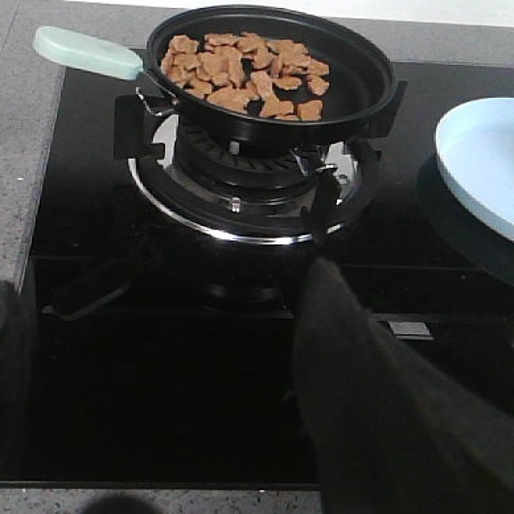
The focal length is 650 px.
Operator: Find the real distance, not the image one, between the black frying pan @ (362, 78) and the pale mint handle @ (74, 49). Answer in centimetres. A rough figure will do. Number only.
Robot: 21
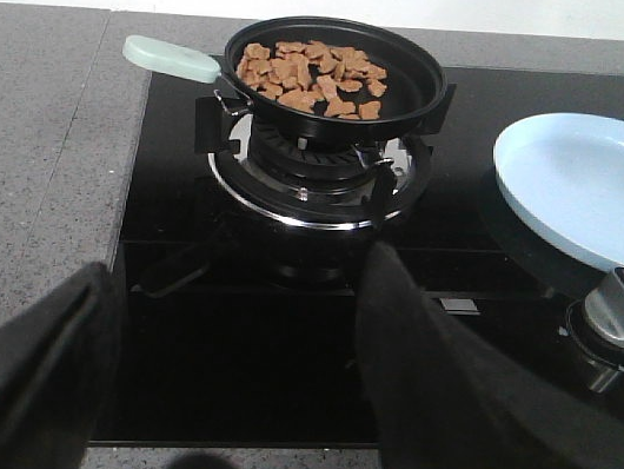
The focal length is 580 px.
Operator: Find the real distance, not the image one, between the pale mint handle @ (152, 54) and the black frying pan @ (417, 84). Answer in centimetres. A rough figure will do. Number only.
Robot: 21
